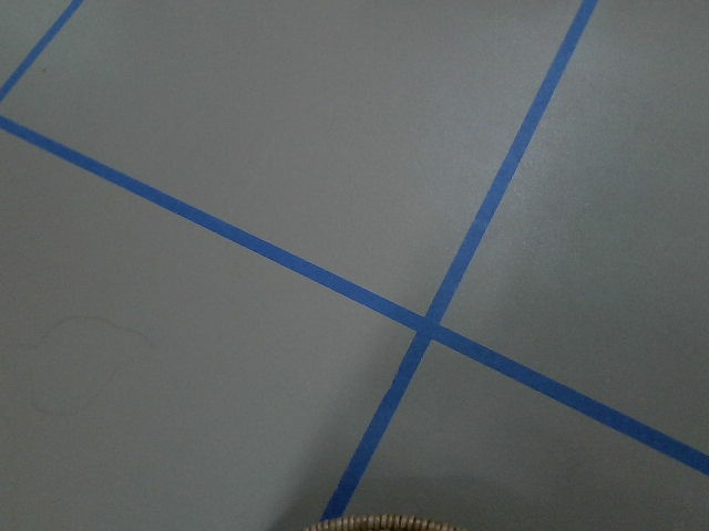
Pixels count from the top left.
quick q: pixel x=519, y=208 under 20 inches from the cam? Yes
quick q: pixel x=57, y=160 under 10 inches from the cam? No
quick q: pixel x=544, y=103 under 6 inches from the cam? No
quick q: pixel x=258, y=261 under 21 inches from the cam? Yes
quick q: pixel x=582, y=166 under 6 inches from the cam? No
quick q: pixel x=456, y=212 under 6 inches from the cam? No
